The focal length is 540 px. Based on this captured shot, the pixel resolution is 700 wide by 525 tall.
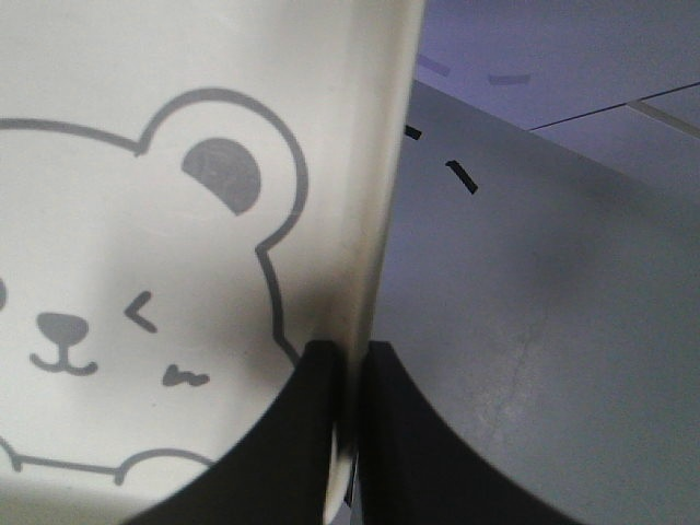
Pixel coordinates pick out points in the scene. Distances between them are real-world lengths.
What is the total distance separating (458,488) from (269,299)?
0.208 feet

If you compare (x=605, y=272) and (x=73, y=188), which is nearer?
(x=73, y=188)

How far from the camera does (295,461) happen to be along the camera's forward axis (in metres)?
0.07

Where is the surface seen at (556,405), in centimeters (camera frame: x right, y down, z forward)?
(39.4, 30.9, 104.5)

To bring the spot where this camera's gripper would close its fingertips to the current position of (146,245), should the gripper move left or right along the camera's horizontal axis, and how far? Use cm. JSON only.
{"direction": "left", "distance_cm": 4.3}

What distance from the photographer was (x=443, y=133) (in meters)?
1.05

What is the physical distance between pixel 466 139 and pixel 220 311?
0.99 metres

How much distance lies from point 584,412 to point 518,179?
466 millimetres

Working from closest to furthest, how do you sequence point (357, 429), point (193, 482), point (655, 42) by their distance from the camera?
1. point (193, 482)
2. point (357, 429)
3. point (655, 42)

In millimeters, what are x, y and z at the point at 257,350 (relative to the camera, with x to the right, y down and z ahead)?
(-21, 24, 122)

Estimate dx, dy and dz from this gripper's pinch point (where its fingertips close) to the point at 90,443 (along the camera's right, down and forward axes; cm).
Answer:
(-6.2, 1.7, 0.9)

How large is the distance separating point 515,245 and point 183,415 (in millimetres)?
994

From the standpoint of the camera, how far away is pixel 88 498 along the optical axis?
133mm

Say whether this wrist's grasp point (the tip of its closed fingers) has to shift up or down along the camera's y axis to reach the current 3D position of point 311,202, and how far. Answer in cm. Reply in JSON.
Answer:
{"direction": "up", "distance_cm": 3.9}

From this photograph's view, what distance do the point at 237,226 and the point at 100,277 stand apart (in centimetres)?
3.2

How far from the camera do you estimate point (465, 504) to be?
0.06 metres

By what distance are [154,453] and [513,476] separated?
1.06 metres

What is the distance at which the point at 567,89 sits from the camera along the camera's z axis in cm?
67.1

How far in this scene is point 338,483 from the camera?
108 millimetres

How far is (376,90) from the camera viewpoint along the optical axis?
0.11 meters

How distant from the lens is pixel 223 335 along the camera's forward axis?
4.76 inches

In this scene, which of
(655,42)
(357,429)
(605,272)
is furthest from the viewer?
(605,272)

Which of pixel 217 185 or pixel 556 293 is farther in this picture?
pixel 556 293

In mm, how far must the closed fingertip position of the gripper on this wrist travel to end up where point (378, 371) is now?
22

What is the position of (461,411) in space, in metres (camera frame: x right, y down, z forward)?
(0.214, 0.325, 1.050)

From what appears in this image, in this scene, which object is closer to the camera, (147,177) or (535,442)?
(147,177)

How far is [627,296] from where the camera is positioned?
103.5cm
